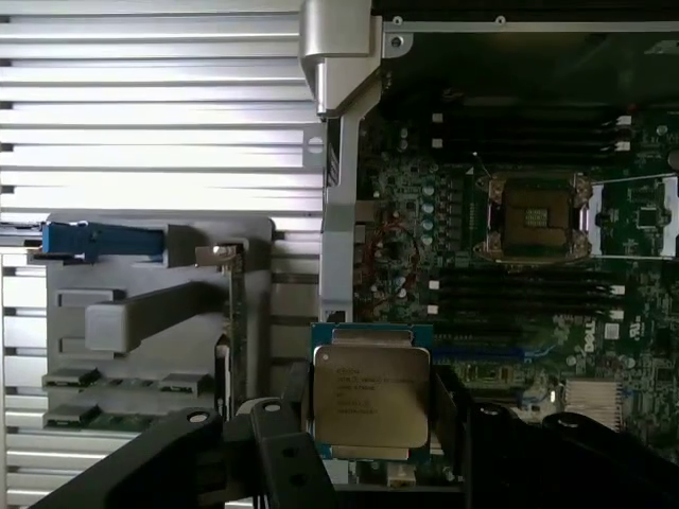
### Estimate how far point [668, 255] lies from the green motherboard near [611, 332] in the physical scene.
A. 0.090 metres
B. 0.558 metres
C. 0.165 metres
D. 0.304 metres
A

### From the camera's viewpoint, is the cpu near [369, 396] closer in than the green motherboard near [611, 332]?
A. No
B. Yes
B

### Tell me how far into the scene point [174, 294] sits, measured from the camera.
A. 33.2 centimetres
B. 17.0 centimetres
A

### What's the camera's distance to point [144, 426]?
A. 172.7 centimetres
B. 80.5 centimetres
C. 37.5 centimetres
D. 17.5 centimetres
C

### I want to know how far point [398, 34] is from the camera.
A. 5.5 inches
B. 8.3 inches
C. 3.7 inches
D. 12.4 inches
B

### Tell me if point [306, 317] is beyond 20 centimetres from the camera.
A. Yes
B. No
A

